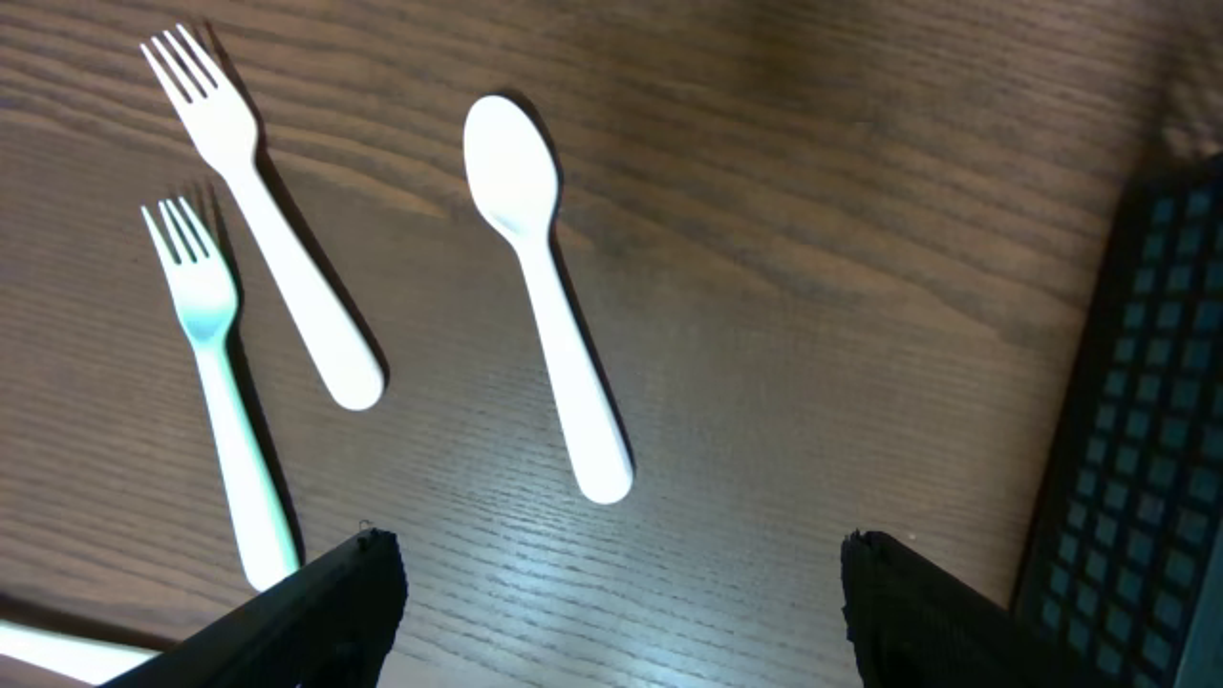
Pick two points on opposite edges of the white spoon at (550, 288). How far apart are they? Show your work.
True span: about 16.3 cm
Opposite edges: (486, 96), (620, 499)
Span in pixels = sqrt((620 - 486)^2 + (499 - 96)^2) = 425 px
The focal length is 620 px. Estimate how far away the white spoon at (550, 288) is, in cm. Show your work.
Distance from the camera = focal length * true span / span in pixels = 620 * 16.3 / 425 = 23.8 cm
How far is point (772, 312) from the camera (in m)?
0.243
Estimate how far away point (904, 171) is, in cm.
23.8
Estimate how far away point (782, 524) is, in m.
0.248
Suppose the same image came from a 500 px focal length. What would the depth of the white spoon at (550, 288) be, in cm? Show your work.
Distance from the camera = focal length * true span / span in pixels = 500 * 16.3 / 425 = 19.2 cm
